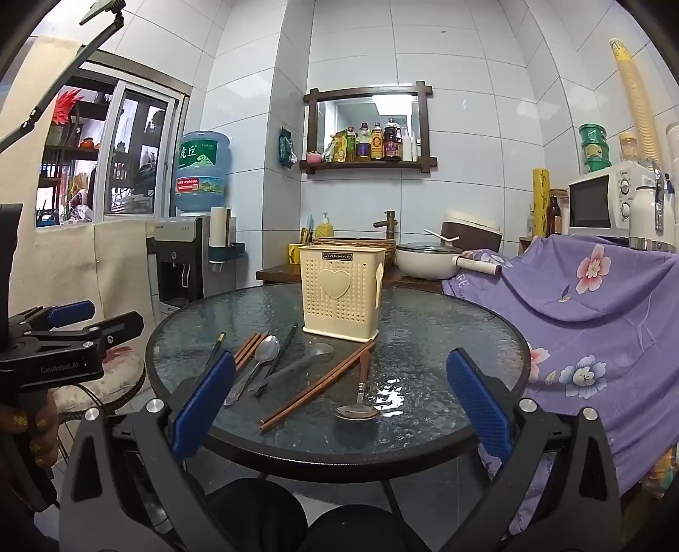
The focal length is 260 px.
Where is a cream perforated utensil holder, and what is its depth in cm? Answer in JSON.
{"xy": [340, 277], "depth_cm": 42.6}
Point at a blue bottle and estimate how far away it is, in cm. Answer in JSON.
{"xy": [203, 163], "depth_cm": 97.7}
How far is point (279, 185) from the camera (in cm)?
127.1
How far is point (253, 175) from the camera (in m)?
1.140
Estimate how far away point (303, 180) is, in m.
1.496
